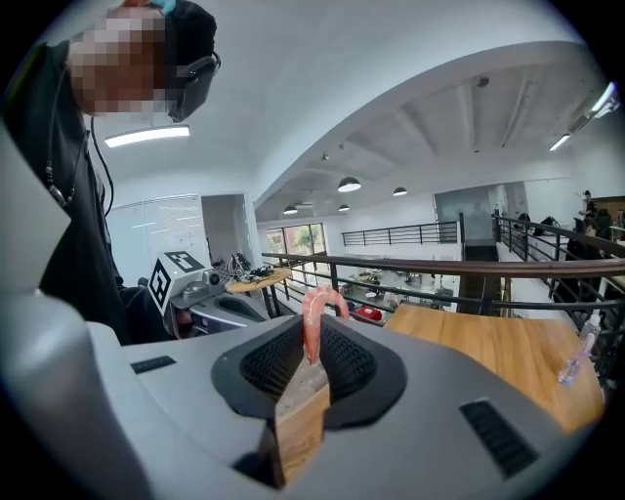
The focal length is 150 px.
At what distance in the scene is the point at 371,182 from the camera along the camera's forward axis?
563.1cm

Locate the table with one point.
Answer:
[487, 362]

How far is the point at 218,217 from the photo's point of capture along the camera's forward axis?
4355 mm

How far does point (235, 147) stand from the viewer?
2430 mm

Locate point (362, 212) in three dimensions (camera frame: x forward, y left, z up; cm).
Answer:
(674.5, -239.9, 169.6)

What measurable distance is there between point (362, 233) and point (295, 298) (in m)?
5.502

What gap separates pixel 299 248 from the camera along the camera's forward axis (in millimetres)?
7232

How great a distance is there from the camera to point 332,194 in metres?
6.366

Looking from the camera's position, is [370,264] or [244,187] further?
[244,187]

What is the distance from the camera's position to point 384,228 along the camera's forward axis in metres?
6.026

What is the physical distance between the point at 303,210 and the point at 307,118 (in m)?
4.388

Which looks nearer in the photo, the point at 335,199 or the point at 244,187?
the point at 244,187

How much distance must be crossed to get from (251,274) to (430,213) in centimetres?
585.4

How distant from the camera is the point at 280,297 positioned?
267.7 centimetres

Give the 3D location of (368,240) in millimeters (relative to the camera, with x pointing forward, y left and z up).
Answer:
(6816, -2689, 346)

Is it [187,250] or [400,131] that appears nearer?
[187,250]

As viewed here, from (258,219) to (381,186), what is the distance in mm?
5078

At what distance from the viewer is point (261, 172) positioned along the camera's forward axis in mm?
2358
